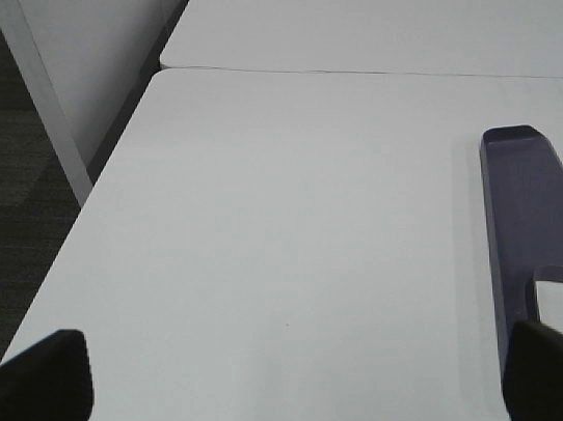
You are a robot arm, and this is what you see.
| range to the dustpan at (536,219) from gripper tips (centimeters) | 43 |
